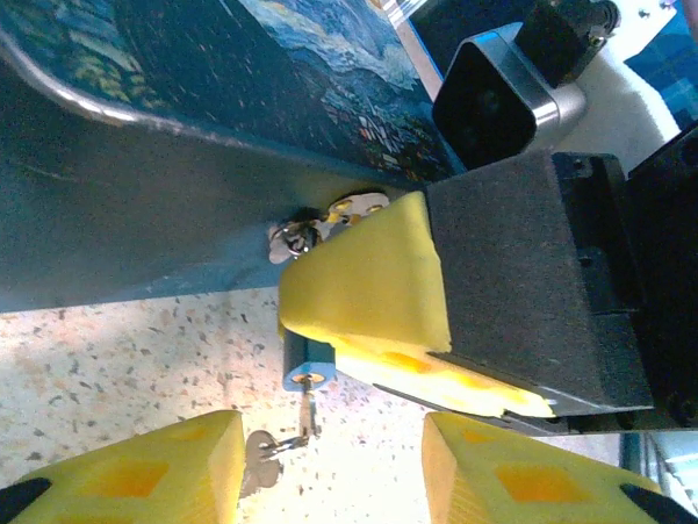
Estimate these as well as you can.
Ignoring sideways offset, the painted box at (x=129, y=212) is ahead of the fingertips along the gripper's pointing direction by 1.1 centimetres.
Measured left/right from the fingertips, the painted box at (x=129, y=212) sits 3.8 centimetres to the left.
To line the gripper up with the padlock at (x=308, y=361), it needs to move 0.6 centimetres to the left.
